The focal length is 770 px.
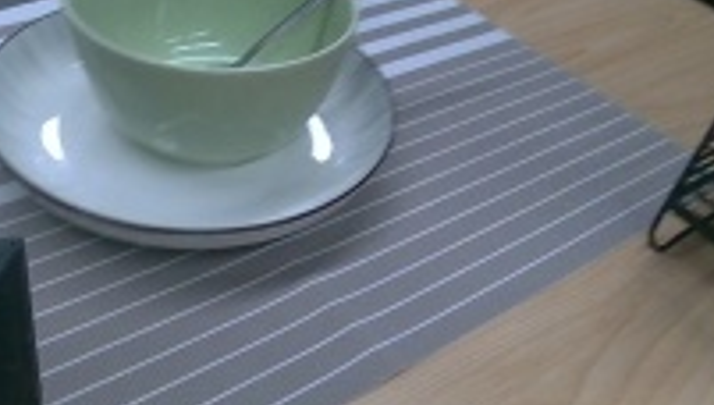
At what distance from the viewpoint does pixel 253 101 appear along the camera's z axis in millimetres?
289

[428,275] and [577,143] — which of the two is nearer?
[428,275]

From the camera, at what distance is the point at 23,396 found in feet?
0.276

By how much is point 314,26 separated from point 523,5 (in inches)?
8.36

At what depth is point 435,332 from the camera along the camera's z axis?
296 millimetres

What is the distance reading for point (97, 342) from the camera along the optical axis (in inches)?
10.44

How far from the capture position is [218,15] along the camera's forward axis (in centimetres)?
36.8

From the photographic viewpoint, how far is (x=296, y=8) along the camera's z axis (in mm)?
340

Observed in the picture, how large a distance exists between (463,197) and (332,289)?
0.089 meters

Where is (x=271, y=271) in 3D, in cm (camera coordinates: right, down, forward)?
(-3.4, 2.8, 30.4)

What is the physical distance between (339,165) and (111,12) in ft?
0.400

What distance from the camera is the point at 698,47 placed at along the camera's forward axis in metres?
0.511

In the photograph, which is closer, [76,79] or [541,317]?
[541,317]

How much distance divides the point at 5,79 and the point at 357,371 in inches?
7.86

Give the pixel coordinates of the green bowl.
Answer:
[204,40]

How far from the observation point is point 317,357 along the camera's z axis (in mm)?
278

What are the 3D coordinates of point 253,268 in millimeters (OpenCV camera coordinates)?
(-41, 26, 304)

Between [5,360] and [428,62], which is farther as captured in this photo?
[428,62]
